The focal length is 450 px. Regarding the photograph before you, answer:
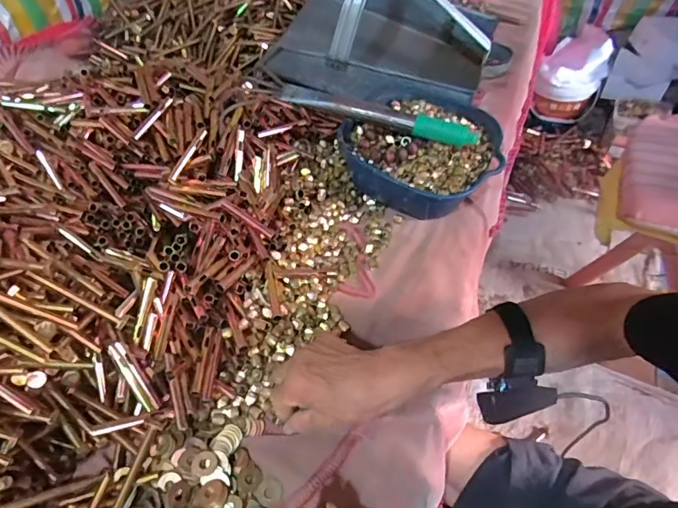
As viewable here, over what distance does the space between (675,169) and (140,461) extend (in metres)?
1.10

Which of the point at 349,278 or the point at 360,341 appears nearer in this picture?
the point at 360,341

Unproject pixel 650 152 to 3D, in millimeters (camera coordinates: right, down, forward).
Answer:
(674, -216, 1011)

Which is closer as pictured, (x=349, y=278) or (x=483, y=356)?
(x=483, y=356)

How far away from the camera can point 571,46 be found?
5.108ft

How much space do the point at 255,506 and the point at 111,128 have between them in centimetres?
54.8

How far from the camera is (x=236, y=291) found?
1.751 feet

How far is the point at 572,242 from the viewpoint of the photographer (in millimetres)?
1259

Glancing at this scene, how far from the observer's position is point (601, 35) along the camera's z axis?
1.50 m

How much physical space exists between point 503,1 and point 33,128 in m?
1.07

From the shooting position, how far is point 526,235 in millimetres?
1291

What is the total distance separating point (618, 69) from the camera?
4.904 ft

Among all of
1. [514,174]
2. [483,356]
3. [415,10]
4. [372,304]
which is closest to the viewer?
[483,356]

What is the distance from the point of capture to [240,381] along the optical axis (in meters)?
0.49

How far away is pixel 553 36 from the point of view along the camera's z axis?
158.2cm

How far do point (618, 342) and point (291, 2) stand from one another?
0.98m

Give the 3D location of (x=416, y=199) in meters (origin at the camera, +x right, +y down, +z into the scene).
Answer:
(0.102, -0.071, 0.609)

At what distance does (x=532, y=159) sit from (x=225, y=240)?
121.7cm

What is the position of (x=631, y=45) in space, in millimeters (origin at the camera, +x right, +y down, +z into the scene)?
(912, -646, 1481)

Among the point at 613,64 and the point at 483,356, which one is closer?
the point at 483,356

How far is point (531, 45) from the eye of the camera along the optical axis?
1.09 meters

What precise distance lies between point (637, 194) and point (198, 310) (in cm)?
87.0

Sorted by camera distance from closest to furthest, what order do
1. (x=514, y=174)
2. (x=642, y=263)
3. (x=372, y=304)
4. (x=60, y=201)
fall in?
(x=372, y=304) < (x=60, y=201) < (x=642, y=263) < (x=514, y=174)
